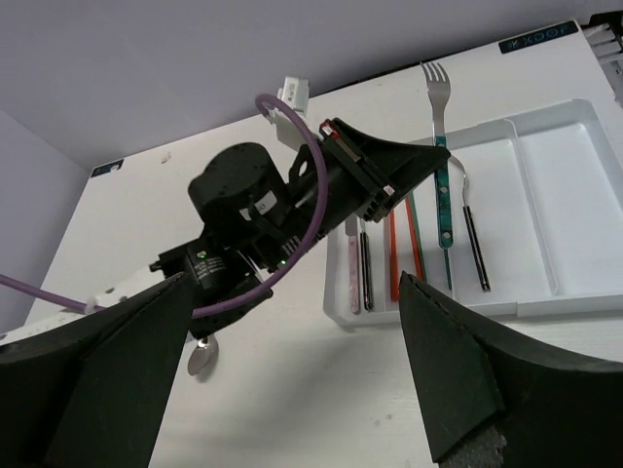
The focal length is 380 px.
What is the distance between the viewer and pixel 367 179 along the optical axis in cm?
33.2

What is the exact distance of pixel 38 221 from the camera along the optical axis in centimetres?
90.1

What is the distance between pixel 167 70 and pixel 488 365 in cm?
84.3

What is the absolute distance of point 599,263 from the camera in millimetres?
414

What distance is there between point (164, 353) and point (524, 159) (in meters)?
0.536

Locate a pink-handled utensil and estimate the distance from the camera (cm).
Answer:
(350, 273), 53.4 cm

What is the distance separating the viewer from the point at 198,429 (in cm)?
51.4

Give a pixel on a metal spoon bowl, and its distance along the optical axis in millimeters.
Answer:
(201, 359), 544 millimeters

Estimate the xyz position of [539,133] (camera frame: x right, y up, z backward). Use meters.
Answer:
(0.316, 0.148, -0.524)

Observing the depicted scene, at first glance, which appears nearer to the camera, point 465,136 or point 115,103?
point 465,136

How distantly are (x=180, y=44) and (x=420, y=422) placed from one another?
29.05 inches

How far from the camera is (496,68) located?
0.619 metres

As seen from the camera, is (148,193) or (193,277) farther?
(148,193)

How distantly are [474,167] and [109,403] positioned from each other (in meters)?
0.547

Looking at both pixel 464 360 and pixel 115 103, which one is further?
pixel 115 103

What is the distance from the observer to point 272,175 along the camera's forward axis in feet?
0.942

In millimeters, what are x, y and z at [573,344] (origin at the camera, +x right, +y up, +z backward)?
(269, -108, -387)

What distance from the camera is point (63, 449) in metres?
0.074

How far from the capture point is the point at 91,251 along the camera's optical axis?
0.828 meters

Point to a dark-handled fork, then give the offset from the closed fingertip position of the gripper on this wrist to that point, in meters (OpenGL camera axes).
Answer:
(473, 239), offset (0.211, 0.017, -0.332)
